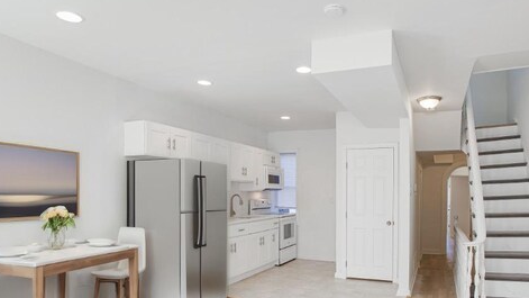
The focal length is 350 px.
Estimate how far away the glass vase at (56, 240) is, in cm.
304.5
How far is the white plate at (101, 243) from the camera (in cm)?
323.0
